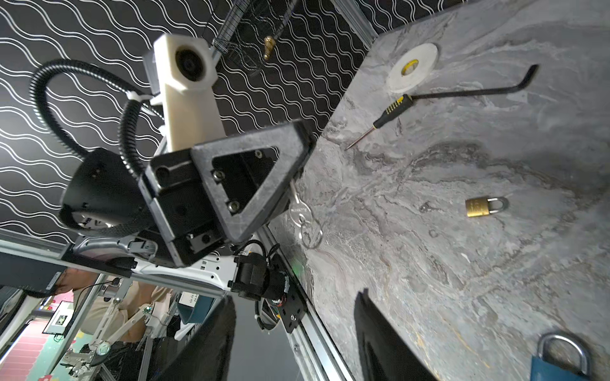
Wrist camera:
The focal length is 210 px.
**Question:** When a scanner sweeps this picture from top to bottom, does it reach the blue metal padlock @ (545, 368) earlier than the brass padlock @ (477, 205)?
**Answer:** no

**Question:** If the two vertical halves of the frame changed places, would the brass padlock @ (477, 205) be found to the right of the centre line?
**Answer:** no

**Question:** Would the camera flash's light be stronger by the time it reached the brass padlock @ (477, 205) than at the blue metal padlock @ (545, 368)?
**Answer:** no

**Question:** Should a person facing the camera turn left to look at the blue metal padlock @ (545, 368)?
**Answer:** yes

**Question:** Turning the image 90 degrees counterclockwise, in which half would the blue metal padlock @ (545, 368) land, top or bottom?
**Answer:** top

